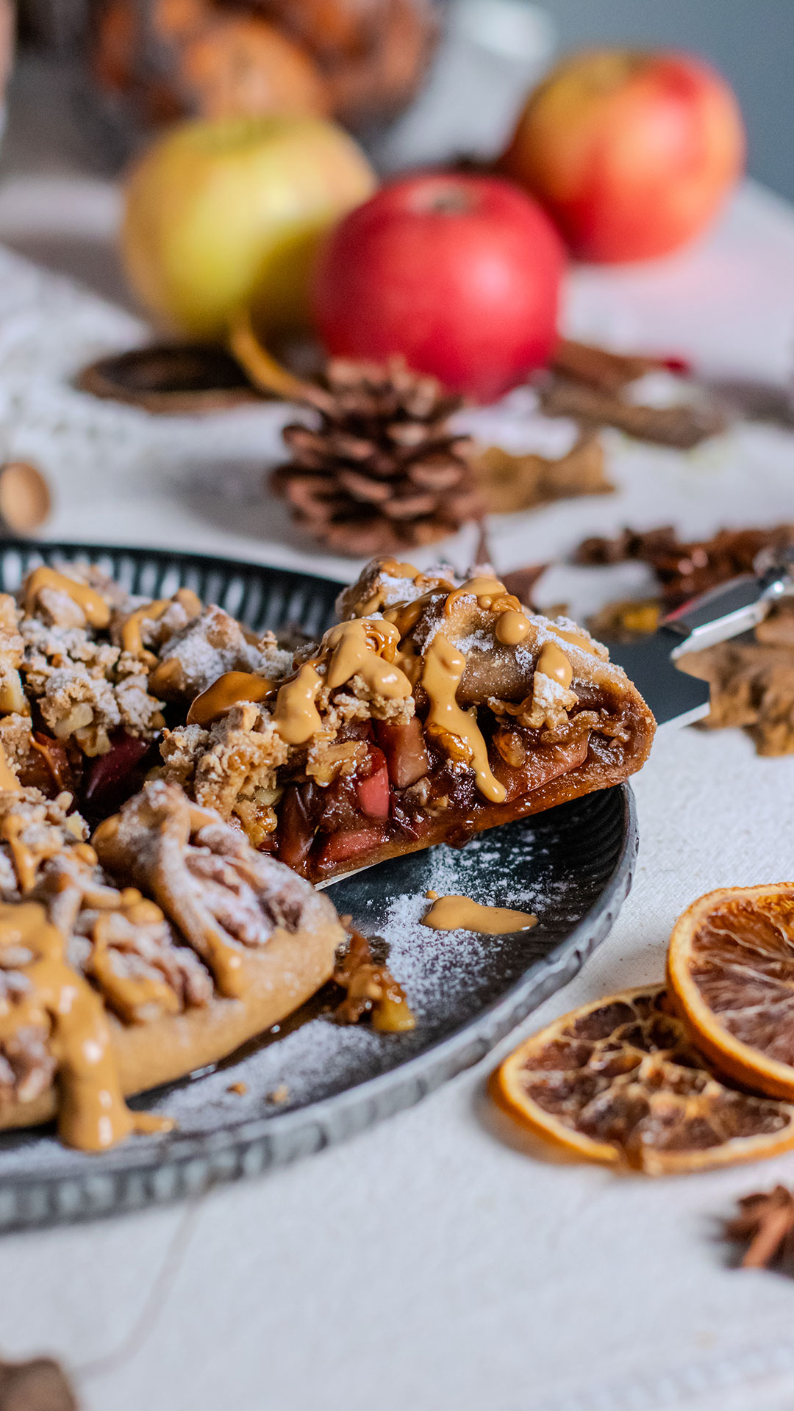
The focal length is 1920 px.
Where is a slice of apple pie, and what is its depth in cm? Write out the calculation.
Location: (409, 724)
Edges: (162, 766), (629, 682)
Size in pixels = sqrt((629 - 162)^2 + (766 - 682)^2) = 474 px
Physical size ≈ 9.6 cm
Distance from the camera = focal length * physical size / size in pixels = 1920 * 9.6 / 474 = 38.9 cm
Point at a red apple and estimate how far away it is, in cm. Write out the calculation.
Location: (442, 281)
Edges: (315, 270), (559, 292)
Size in pixels = sqrt((559 - 315)^2 + (292 - 270)^2) = 245 px
Physical size ≈ 7.3 cm
Distance from the camera = focal length * physical size / size in pixels = 1920 * 7.3 / 245 = 57.2 cm
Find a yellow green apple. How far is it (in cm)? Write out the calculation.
Location: (237, 219)
Edges: (139, 295), (345, 134)
Size in pixels = sqrt((345 - 139)^2 + (295 - 134)^2) = 261 px
Physical size ≈ 8.3 cm
Distance from the camera = focal length * physical size / size in pixels = 1920 * 8.3 / 261 = 61.1 cm
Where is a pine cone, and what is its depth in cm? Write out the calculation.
Location: (378, 460)
Edges: (324, 378), (431, 542)
Size in pixels = sqrt((431 - 324)^2 + (542 - 378)^2) = 196 px
Physical size ≈ 5.3 cm
Distance from the camera = focal length * physical size / size in pixels = 1920 * 5.3 / 196 = 51.9 cm
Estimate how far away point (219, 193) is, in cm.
59.3
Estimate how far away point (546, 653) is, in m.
0.386
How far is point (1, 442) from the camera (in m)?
0.552
